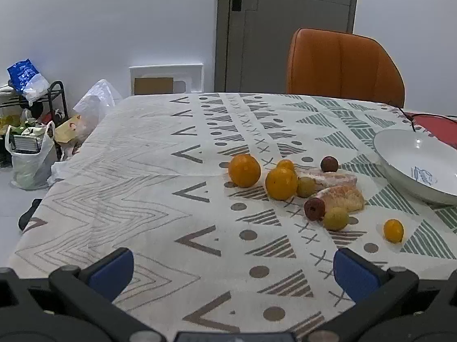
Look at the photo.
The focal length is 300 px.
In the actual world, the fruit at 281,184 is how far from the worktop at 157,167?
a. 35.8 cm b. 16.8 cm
b
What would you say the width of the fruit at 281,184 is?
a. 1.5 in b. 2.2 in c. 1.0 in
a
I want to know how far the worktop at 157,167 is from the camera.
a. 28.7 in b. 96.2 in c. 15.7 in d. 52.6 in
c
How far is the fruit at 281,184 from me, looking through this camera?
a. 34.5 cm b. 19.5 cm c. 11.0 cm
a
